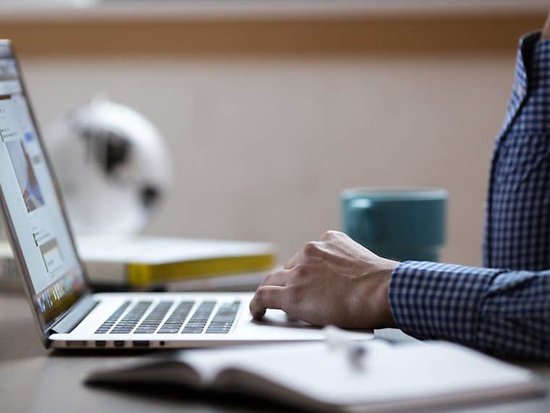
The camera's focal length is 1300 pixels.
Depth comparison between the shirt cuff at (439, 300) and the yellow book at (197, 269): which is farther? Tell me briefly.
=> The yellow book is the farther one.
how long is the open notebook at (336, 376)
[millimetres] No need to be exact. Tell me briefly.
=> I'd say 258 mm.
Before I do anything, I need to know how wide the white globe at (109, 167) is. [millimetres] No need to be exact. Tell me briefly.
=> Probably around 160 mm.
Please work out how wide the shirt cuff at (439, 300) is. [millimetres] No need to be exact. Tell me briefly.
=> Just about 62 mm.
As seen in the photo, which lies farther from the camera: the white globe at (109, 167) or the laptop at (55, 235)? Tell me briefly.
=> The white globe is deeper.
